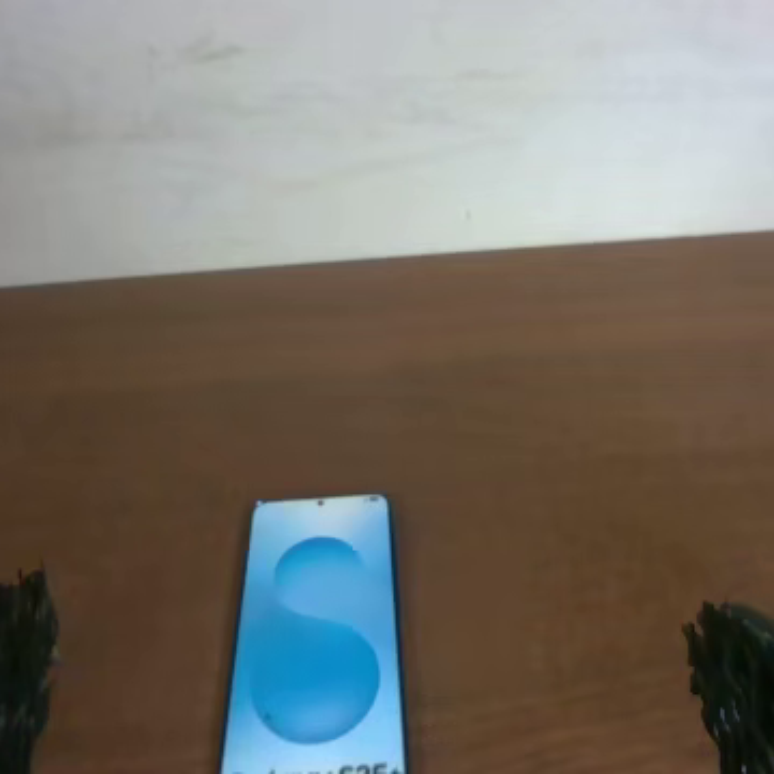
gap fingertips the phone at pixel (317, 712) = 21.8 cm
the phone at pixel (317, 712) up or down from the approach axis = down
